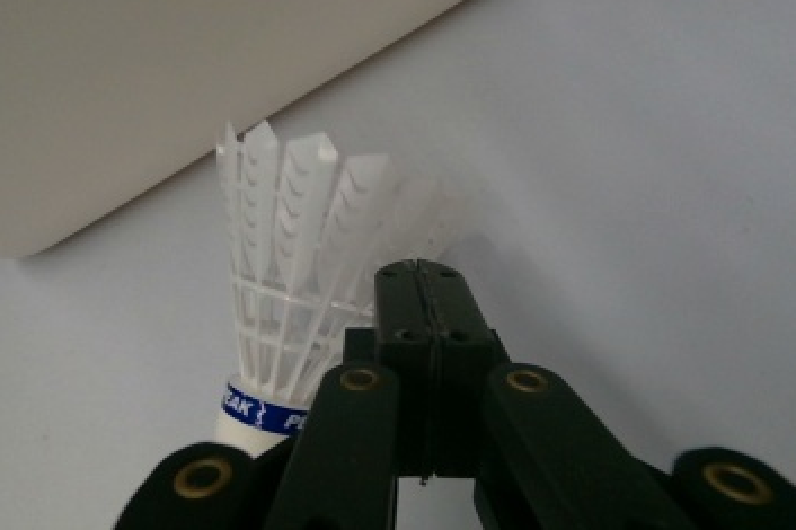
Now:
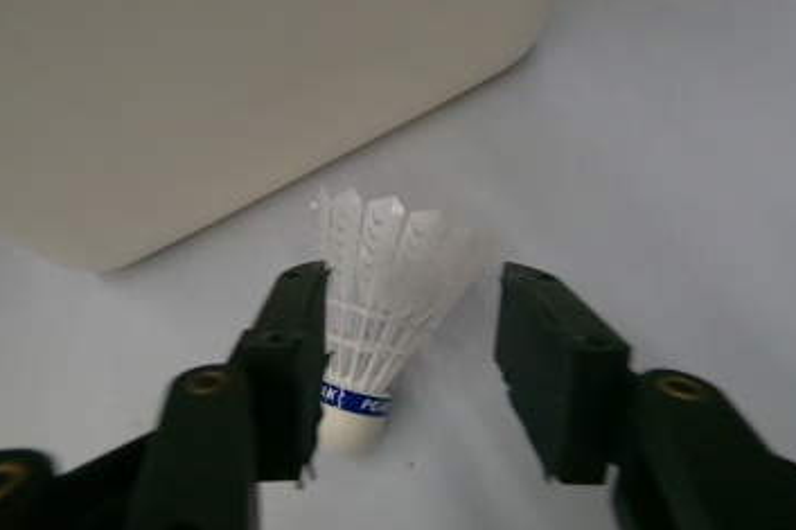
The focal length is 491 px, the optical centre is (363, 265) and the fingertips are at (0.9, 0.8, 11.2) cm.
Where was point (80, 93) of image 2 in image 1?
out of view
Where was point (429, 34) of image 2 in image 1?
out of view
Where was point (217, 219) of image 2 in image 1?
[145, 192]
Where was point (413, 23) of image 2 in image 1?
out of view
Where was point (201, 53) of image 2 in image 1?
out of view
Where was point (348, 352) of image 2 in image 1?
[267, 352]
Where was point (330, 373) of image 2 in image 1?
[248, 379]
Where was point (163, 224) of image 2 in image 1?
[71, 198]
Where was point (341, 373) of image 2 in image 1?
[259, 380]
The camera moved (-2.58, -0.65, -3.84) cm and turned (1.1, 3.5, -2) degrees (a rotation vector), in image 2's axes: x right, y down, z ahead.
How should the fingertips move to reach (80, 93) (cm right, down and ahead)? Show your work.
Same point in image 1: out of view, so can't triangulate
Depth by eye ≈ 13.6 cm
Right of the camera = (x − centre x) × depth ÷ focal length = (80 − 363) × 13.6 ÷ 491 = -7.8 cm
Down from the camera = (y − centre y) × depth ÷ focal length = (93 − 265) × 13.6 ÷ 491 = -4.8 cm
Offset = (right, down, depth) − fingertips = (-7.8, -4.8, 13.6) − (0.9, 0.8, 11.2) = (-8.7, -5.6, 2.4) cm
Between the fingers? no
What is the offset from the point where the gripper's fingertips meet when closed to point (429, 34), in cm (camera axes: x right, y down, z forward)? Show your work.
Same point in image 1: out of view, so can't triangulate
Depth by eye ≈ 17.2 cm
Right of the camera = (x − centre x) × depth ÷ focal length = (429 − 363) × 17.2 ÷ 491 = 2.3 cm
Down from the camera = (y − centre y) × depth ÷ focal length = (34 − 265) × 17.2 ÷ 491 = -8.1 cm
Offset = (right, down, depth) − fingertips = (2.3, -8.1, 17.2) − (0.9, 0.8, 11.2) = (1.4, -8.9, 6.0) cm
Between the fingers? no
